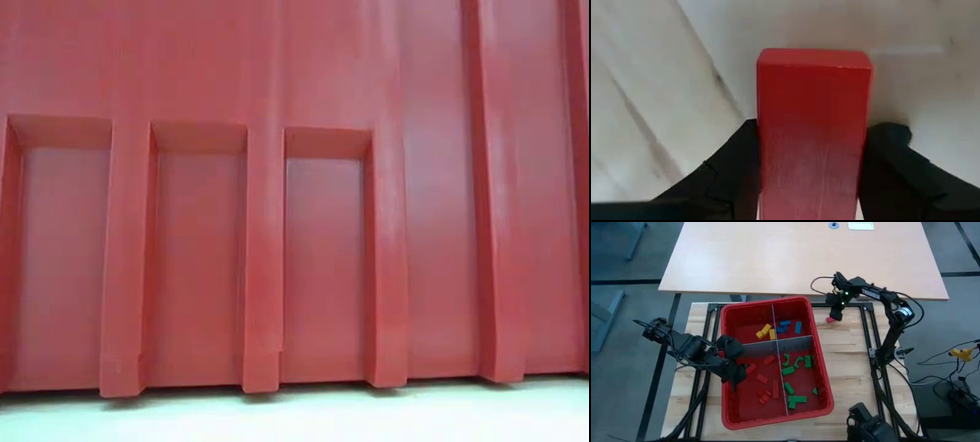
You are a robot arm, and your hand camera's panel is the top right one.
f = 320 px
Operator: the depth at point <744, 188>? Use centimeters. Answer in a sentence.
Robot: Looking through the camera, point <744, 188> is about 7.4 centimeters away.
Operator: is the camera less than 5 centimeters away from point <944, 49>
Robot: No.
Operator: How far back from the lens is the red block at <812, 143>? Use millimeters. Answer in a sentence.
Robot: In this image, the depth of the red block at <812, 143> is roughly 94 millimeters.
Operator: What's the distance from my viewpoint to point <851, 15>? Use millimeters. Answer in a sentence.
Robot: In camera coordinates, point <851, 15> has a depth of 93 millimeters.
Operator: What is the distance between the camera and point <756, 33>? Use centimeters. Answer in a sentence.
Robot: Along the camera's viewing axis, point <756, 33> is 10.5 centimeters out.
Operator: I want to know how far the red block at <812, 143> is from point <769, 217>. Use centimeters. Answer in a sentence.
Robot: The red block at <812, 143> and point <769, 217> sit about 3.0 centimeters from each other.
